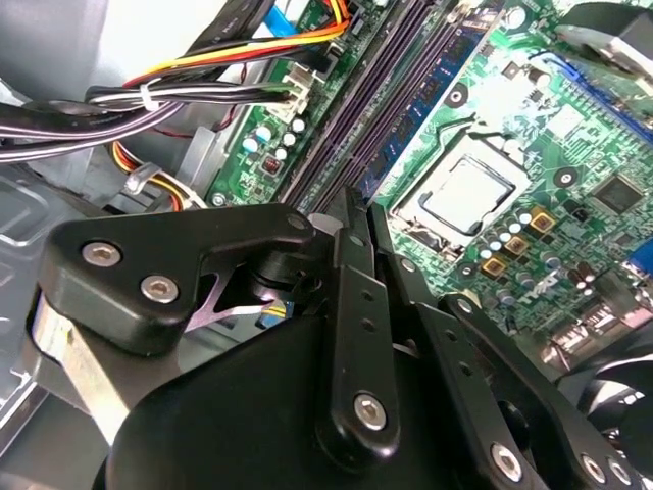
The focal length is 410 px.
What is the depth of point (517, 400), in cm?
9.8
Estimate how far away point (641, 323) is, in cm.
19.8
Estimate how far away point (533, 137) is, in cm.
20.1
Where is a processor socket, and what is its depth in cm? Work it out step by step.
Pixel: (472, 183)
Endpoints: (426, 228), (503, 151)
Size in the image = √((503 - 426)² + (228 - 151)²) = 109 px
Physical size ≈ 5.6 cm
Distance from the camera = focal length · physical size / size in the image = 410 · 5.6 / 109 = 21.1 cm
